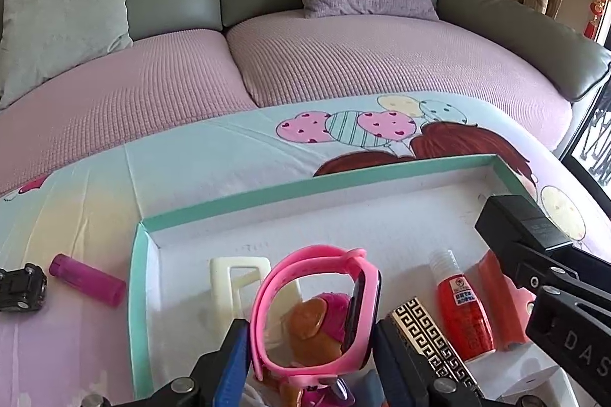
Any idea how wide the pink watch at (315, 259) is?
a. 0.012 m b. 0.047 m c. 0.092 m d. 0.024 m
b.
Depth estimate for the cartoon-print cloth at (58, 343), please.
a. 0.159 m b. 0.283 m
a.
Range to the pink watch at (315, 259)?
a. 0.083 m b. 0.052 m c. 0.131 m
c.
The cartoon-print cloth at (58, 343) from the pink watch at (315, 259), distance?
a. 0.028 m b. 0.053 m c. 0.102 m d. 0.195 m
d.
